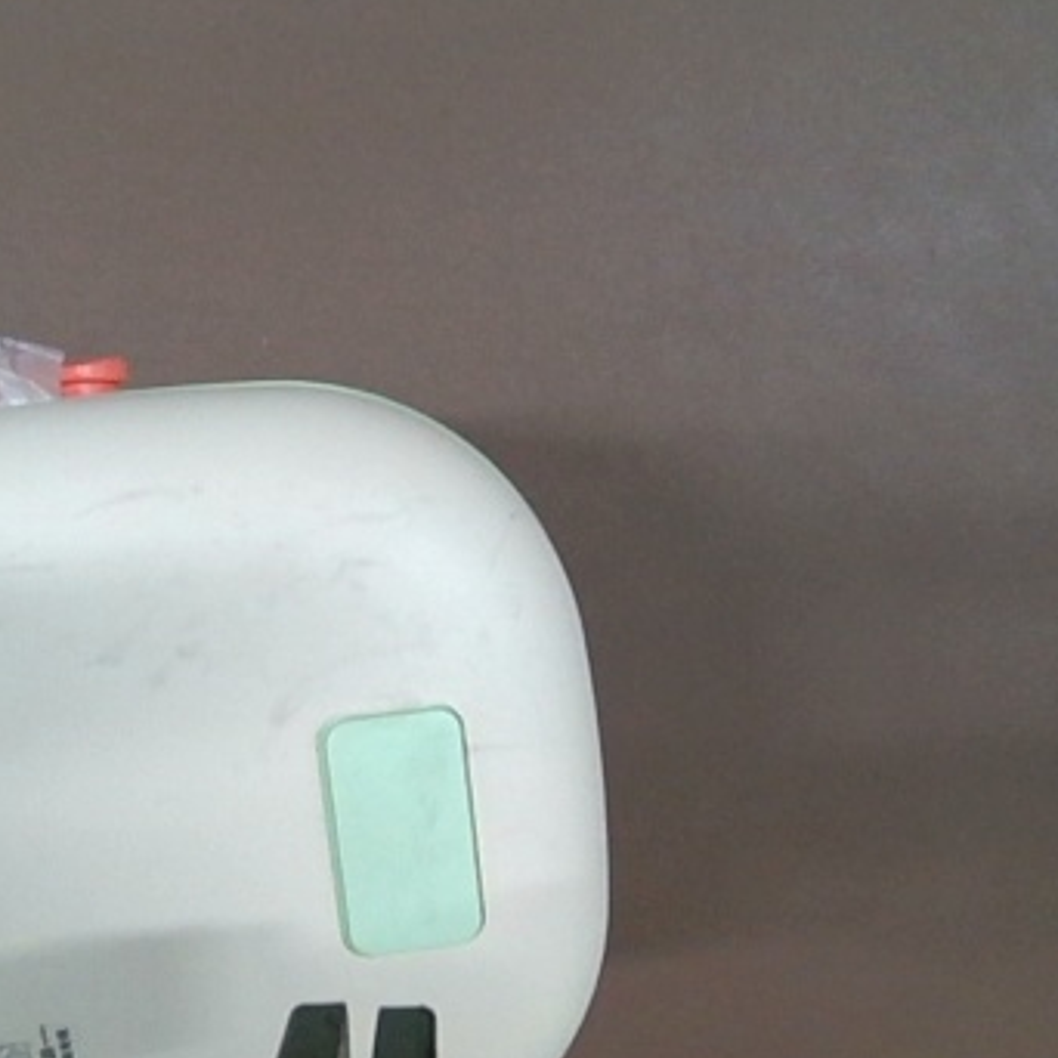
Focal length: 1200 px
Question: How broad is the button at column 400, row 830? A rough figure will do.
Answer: 3 cm

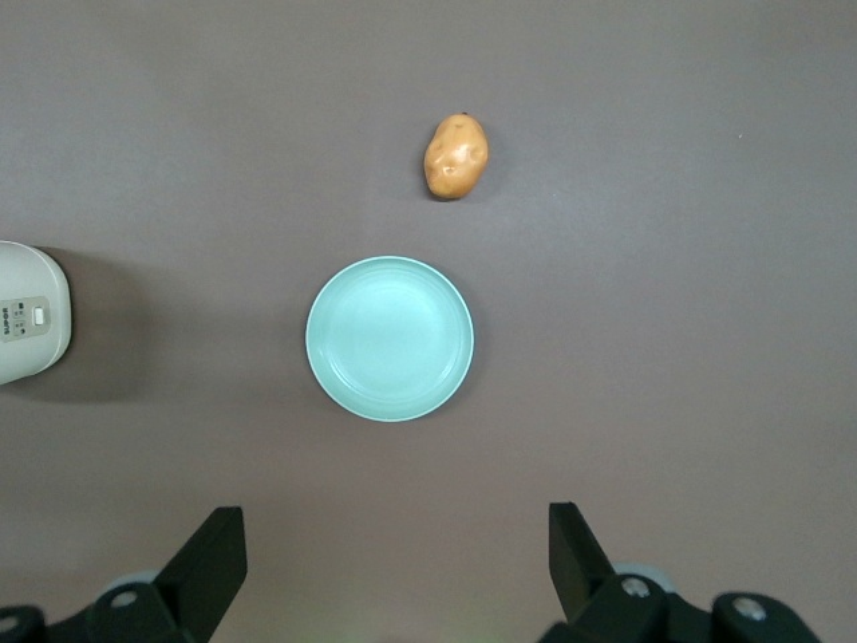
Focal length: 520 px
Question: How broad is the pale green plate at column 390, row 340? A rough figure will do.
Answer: 20 cm

